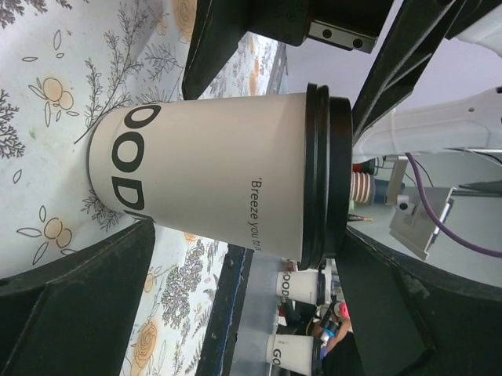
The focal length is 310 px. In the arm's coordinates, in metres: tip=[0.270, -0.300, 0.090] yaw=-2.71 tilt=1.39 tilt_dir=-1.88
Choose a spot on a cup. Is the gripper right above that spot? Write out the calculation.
Cup: pixel (249, 172)
Spot straight below the gripper: (107, 220)
Gap right in the image ≈ -0.024 m (measured parallel to the ground, though from here the point appears right of the landing spot)
Gap up in the image ≈ 0.027 m
Image right, in the arm's axes = (cos(yaw), sin(yaw)) = (cos(-2.71), sin(-2.71)) = (-0.908, -0.418)
Image up, in the arm's axes = (-sin(yaw), cos(yaw)) = (0.418, -0.908)
Move = gap right * image right + gap up * image up = -0.024 * (-0.908, -0.418) + 0.027 * (0.418, -0.908) = (0.033, -0.014) m
Goal = tip + move = (0.270, -0.300) + (0.033, -0.014) = (0.303, -0.314) m
Length of the move = sqrt(0.033^2 + (-0.014)^2) = 0.036 m
Lined up (within 0.02 m)? 0.036 >= 0.02, so no
